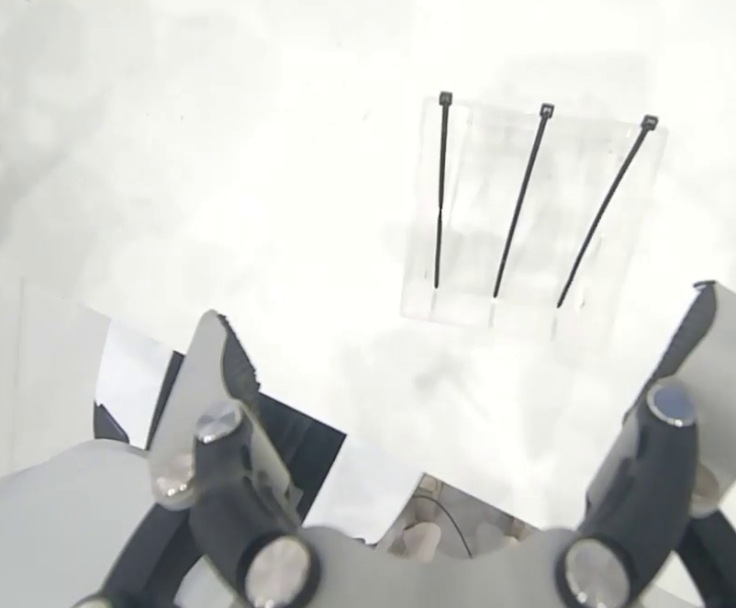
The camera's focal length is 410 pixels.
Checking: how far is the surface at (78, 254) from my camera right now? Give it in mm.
It's roughly 300 mm from the lens.
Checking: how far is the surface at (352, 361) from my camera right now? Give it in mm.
It's roughly 257 mm from the lens.
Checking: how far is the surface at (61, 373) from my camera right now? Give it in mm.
It's roughly 1336 mm from the lens.
